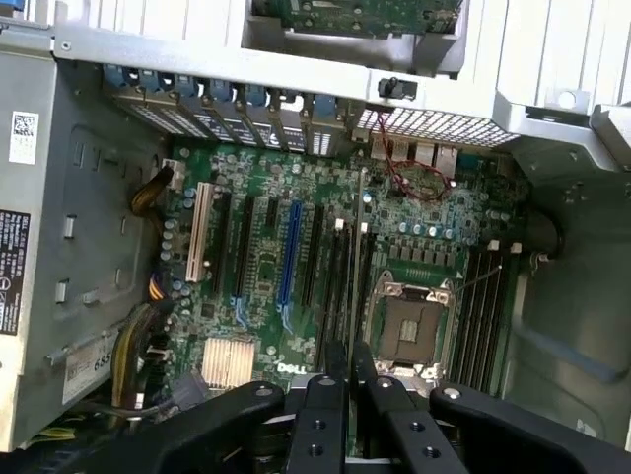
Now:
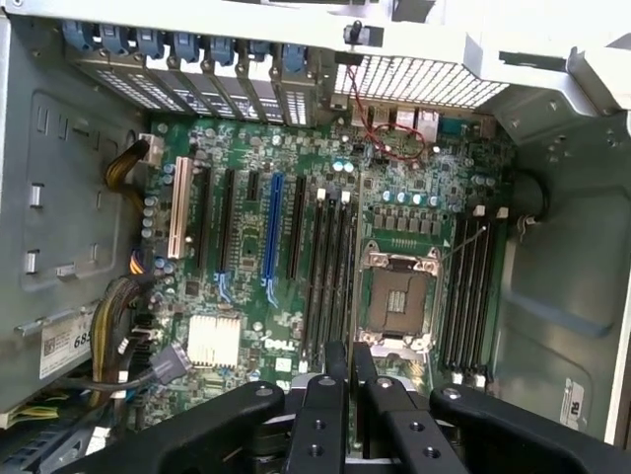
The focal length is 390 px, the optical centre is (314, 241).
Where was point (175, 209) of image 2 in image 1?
[194, 234]
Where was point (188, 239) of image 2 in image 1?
[206, 263]
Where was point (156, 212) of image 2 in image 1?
[175, 235]
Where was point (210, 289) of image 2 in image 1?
[225, 312]
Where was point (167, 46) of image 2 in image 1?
[201, 86]
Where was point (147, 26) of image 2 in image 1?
[186, 73]
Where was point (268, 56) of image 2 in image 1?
[299, 98]
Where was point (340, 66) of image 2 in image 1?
[370, 112]
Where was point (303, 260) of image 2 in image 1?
[318, 286]
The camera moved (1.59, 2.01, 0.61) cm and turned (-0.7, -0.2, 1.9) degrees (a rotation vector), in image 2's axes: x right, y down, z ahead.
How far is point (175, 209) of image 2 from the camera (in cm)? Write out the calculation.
In image 1: (194, 234)
Lens distortion: small
With the camera's turn undone = (194, 234) rotated by (0.7, 0.2, -1.9) degrees = (195, 233)
Shift in y = 233 - 209 = 24 px
Pixels from centre = 233 - 241 = -8 px
Depth = (focal length × move down - pixels from centre × move ahead) / shift = (390 × 2.01 - (-8) × 0.61) / 24 = (783.9 - (-4.88)) / 24 = 788.78 / 24 = 32.9 cm
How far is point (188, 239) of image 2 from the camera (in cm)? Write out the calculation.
In image 1: (206, 263)
Lens distortion: small
With the camera's turn undone = (206, 263) rotated by (0.7, 0.2, -1.9) degrees = (208, 262)
Shift in y = 262 - 239 = 23 px
Pixels from centre = 262 - 241 = 21 px
Depth = (focal length × move down - pixels from centre × move ahead) / shift = (390 × 2.01 - 21 × 0.61) / 23 = (783.9 - 12.81) / 23 = 771.09 / 23 = 33.5 cm
